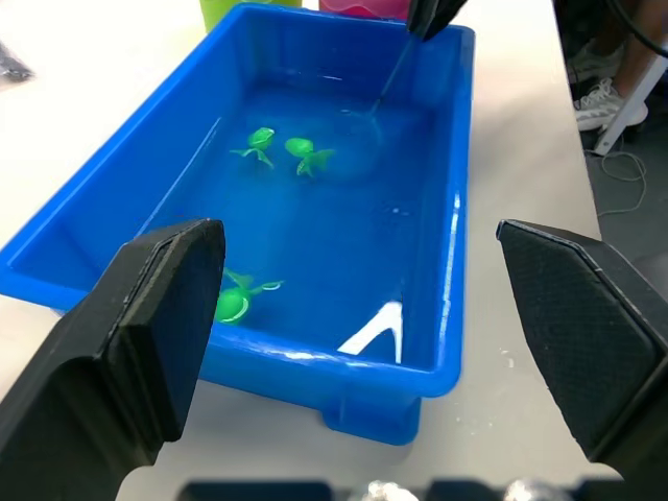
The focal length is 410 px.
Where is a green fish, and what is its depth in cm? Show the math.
Position in the image: (300, 146)
Edge pixels: (287, 151), (324, 166)
Span in pixels = √((324 - 287)² + (166 - 151)²) = 40 px
Real span ≈ 3.2 cm
Distance = focal length × real span / span in pixels = 410 × 3.2 / 40 = 32.8 cm
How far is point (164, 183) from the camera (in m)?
0.260
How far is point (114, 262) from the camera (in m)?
0.068
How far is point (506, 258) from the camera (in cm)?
9.7
